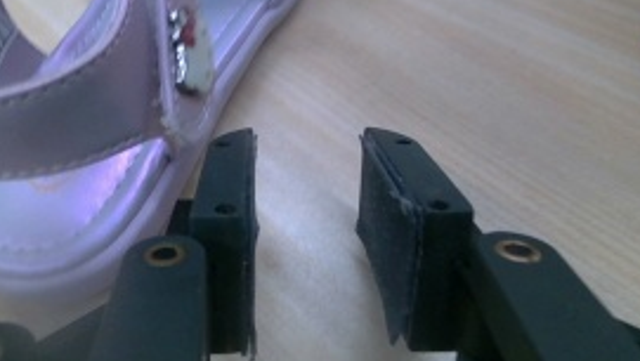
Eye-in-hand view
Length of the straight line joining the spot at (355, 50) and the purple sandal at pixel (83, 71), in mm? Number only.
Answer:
92
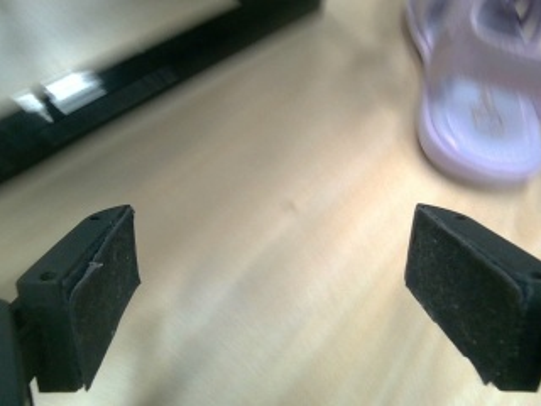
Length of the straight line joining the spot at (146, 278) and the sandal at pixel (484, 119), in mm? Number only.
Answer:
169
